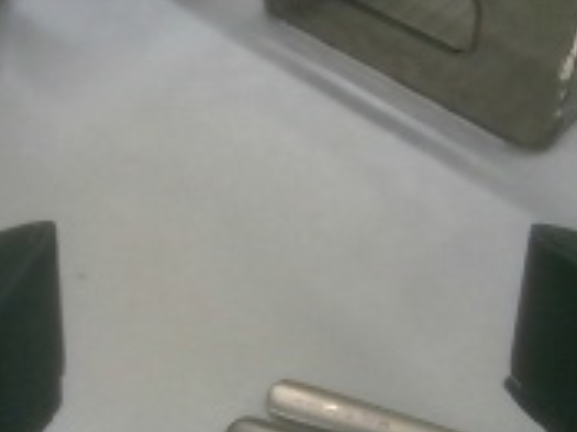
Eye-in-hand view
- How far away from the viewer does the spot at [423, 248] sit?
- 25.9 centimeters
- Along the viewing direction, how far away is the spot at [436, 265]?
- 25.5 centimeters
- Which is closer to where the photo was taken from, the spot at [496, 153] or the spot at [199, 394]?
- the spot at [199, 394]
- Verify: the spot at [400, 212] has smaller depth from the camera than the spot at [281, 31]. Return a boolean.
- true
